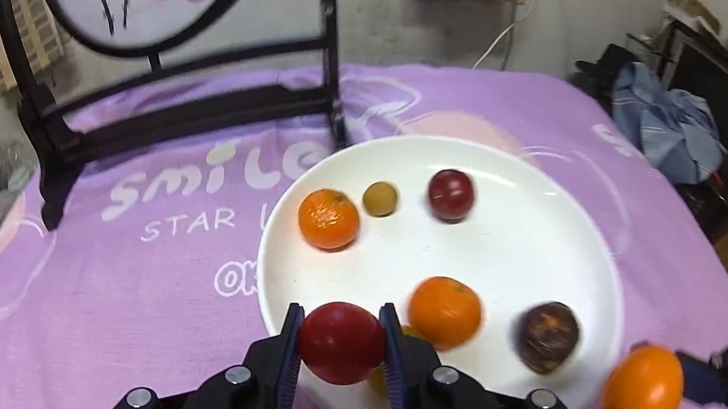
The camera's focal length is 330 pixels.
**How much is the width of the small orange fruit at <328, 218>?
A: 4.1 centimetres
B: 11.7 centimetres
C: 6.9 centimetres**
A

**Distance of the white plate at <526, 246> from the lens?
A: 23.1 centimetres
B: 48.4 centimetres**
A

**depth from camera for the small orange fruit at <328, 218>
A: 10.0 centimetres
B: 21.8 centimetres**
B

